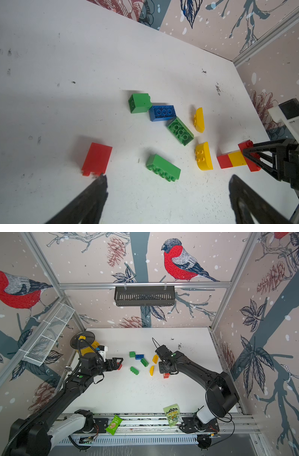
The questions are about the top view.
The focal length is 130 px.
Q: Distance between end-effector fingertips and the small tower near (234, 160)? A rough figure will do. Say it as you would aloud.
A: Thirty-one centimetres
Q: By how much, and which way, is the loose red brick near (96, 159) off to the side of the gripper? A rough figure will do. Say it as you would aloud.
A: Eleven centimetres to the left
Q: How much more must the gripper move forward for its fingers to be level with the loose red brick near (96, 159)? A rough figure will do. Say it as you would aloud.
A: Eight centimetres
